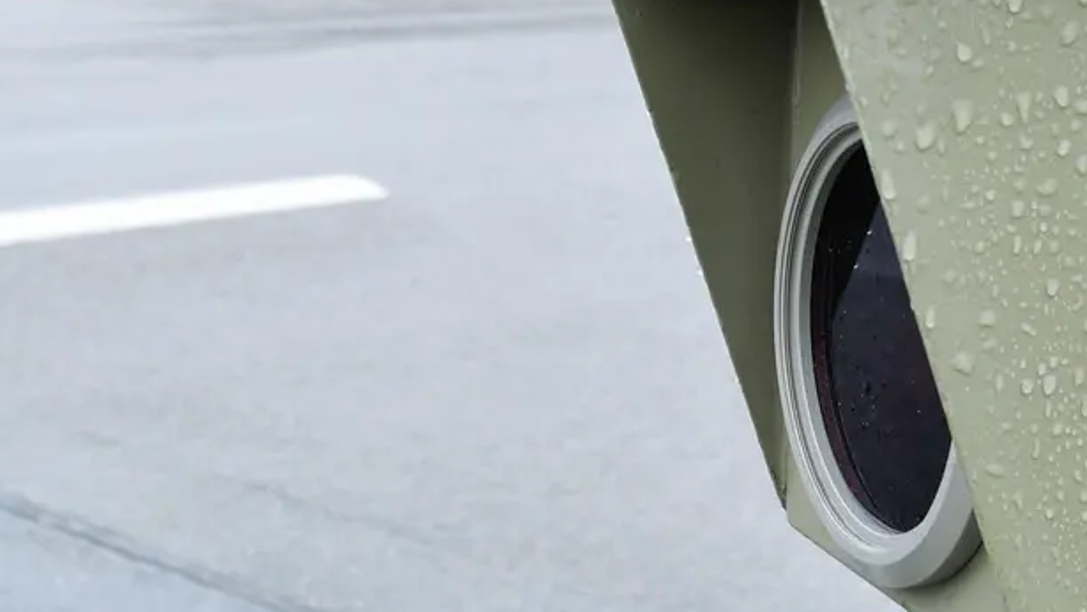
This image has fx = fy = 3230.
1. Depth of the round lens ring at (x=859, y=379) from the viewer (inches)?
It's 37.4 inches away.
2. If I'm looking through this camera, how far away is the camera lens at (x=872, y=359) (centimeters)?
Looks like 94.3 centimeters.
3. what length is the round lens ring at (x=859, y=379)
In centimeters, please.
I'd put the round lens ring at (x=859, y=379) at 14.0 centimeters.
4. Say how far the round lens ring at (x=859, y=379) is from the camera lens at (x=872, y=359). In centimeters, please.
It's about 0.9 centimeters.
